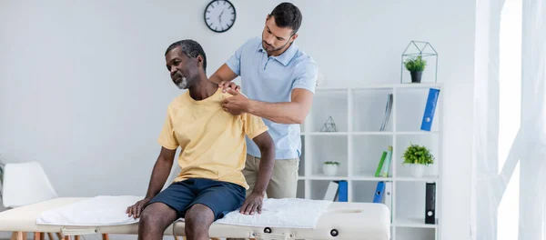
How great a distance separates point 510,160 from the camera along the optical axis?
2.23m

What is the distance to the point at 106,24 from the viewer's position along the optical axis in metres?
3.99

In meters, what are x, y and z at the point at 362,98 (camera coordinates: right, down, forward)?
(0.56, -0.13, 3.65)

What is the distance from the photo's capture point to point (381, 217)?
6.52ft

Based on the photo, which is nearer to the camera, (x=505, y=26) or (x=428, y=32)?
(x=505, y=26)

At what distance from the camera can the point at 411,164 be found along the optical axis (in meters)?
3.41

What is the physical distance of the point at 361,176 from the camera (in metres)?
3.47

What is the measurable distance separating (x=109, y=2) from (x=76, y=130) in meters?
0.91

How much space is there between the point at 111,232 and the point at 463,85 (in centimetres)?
230

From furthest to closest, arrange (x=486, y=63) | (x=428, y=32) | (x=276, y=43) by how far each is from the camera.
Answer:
(x=428, y=32), (x=486, y=63), (x=276, y=43)

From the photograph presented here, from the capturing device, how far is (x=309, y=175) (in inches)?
139

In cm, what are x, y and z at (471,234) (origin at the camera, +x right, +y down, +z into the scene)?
(107, 62, 317)

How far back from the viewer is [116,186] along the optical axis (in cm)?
404

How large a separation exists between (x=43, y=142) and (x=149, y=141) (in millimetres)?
791

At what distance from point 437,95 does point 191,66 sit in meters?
1.71

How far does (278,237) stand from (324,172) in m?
1.65

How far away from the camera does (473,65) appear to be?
11.5 feet

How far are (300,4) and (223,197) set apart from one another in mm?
1984

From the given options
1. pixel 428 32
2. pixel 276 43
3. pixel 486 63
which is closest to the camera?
pixel 276 43

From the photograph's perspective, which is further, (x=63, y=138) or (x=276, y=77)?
(x=63, y=138)

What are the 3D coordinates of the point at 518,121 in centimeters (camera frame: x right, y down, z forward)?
(92, 1, 222)

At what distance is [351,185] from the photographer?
3498mm
